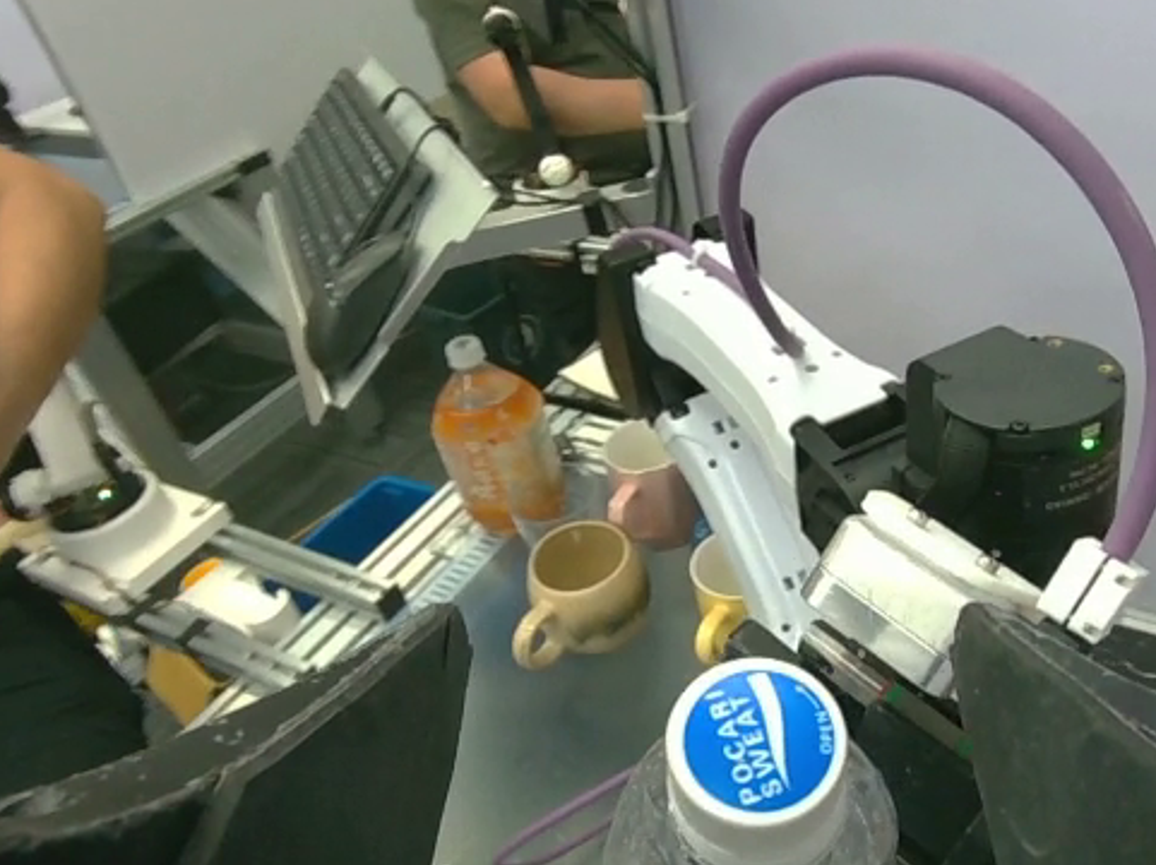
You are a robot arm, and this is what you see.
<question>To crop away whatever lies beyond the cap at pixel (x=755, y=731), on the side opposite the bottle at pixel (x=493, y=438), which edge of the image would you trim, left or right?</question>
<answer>Right.</answer>
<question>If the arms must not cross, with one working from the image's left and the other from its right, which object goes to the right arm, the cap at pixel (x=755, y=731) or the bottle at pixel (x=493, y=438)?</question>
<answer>The cap.</answer>
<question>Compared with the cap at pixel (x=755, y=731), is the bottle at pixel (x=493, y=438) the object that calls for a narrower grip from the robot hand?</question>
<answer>No.</answer>
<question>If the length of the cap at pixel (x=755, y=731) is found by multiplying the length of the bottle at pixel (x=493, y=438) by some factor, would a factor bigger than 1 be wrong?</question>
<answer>Yes.</answer>
